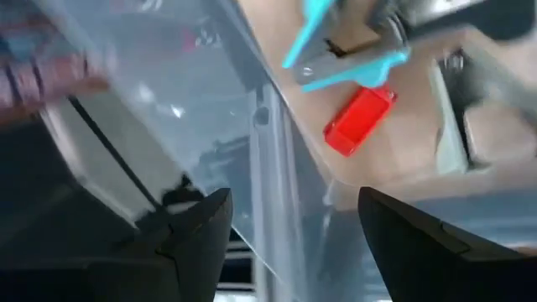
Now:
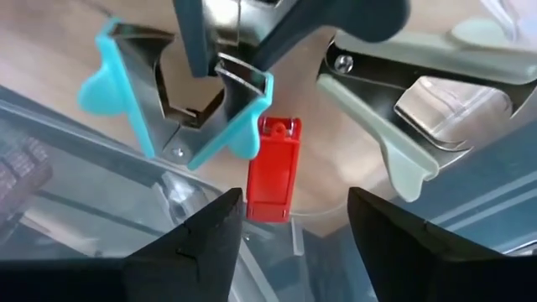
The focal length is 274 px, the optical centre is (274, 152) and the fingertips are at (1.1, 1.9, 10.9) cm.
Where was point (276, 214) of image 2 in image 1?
[345, 147]
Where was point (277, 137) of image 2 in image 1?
[382, 94]
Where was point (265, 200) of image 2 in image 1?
[344, 129]
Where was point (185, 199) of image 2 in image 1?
[274, 109]
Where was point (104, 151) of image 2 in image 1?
[243, 48]
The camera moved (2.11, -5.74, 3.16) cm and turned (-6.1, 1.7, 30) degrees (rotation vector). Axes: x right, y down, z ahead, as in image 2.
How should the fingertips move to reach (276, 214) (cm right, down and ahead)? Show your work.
Same point in image 1: (345, 147)
Lens distortion: small
Corrected for the turn = (345, 147) rotated by (6.1, -1.7, -30) degrees = (318, 86)
Shift in y = 86 - 214 = -128 px
Pixels from centre = 86 - 152 = -66 px
Depth = (focal length * move down - pixels from centre * move ahead) / shift = (274 * (-5.74) - (-66) * 3.16) / (-128) = (-1572.76 - (-208.56)) / (-128) = -1364.2 / (-128) = 10.7 cm
Right of the camera = (x - centre x) * depth / focal length = (276 - 274) * 10.7 / 274 = 0.1 cm
Down from the camera = (y - centre y) * depth / focal length = (214 - 152) * 10.7 / 274 = 2.4 cm
Offset = (right, down, depth) - fingertips = (0.1, 2.4, 10.7) - (1.1, 1.9, 10.9) = (-1.0, 0.5, -0.2) cm
Between the fingers? yes
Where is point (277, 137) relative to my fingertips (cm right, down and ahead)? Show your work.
Same point in image 1: (382, 94)
Lens distortion: small
Corrected for the turn = (382, 94) rotated by (6.1, -1.7, -30) degrees = (325, 18)
Shift in y = 18 - 137 = -119 px
Pixels from centre = 18 - 152 = -134 px
Depth = (focal length * move down - pixels from centre * move ahead) / shift = (274 * (-5.74) - (-134) * 3.16) / (-119) = (-1572.76 - (-423.44)) / (-119) = -1149.32 / (-119) = 9.7 cm
Right of the camera = (x - centre x) * depth / focal length = (277 - 274) * 9.7 / 274 = 0.1 cm
Down from the camera = (y - centre y) * depth / focal length = (137 - 152) * 9.7 / 274 = -0.5 cm
Offset = (right, down, depth) - fingertips = (0.1, -0.5, 9.7) - (1.1, 1.9, 10.9) = (-1.0, -2.4, -1.2) cm
Between the fingers? no
